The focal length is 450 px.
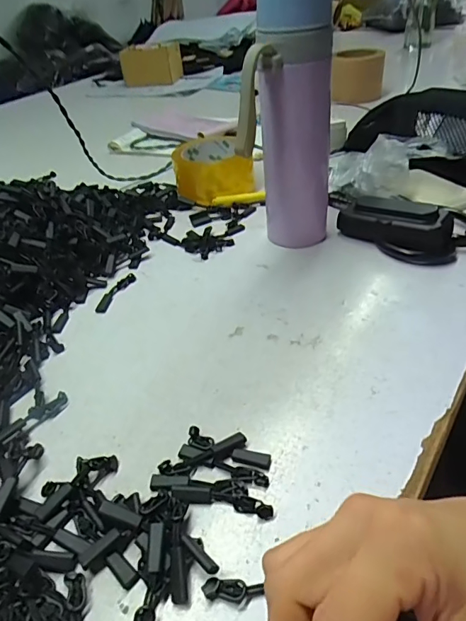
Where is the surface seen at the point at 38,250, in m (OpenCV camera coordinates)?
(-0.190, -0.059, 0.436)

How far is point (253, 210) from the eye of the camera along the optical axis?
0.538 meters

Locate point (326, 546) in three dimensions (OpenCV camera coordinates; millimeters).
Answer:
(35, 88, 166)

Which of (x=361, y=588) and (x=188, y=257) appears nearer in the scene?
(x=361, y=588)

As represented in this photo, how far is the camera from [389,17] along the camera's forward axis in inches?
54.72

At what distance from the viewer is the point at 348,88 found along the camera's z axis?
0.856 m

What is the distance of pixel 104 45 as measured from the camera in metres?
2.290

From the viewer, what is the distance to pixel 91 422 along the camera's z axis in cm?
31.4

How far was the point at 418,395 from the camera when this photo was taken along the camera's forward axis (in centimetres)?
30.7

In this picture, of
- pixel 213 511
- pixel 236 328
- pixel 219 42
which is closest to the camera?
pixel 213 511

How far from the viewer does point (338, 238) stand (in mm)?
470

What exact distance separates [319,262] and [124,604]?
32.4 centimetres

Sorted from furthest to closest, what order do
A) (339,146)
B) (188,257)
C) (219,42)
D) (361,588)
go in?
(219,42)
(339,146)
(188,257)
(361,588)

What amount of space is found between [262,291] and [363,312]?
0.093m

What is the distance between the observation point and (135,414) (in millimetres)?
317

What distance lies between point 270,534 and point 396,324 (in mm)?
201

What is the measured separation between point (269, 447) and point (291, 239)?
25.3 centimetres

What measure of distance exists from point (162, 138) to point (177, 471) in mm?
638

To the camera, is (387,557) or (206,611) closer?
(387,557)

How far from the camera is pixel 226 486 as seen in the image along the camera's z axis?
0.262 metres

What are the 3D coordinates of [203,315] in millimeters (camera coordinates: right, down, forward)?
(-26, 5, 393)

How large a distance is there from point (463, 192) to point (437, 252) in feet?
0.496
